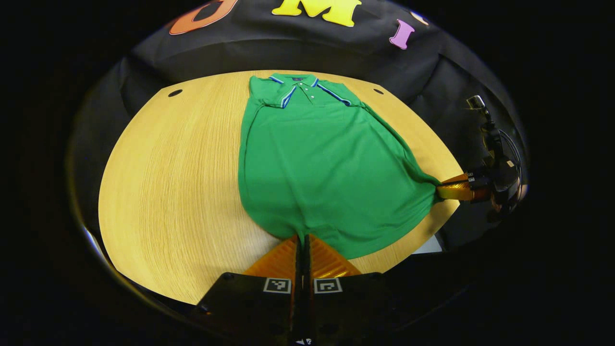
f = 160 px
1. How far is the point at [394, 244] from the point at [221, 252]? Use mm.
228 mm
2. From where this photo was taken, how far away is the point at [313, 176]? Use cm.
21.0 cm
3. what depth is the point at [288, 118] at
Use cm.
27.2 cm
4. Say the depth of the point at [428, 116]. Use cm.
68.4 cm
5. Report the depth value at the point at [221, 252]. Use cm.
13.4 cm
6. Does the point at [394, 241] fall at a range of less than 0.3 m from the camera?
Yep
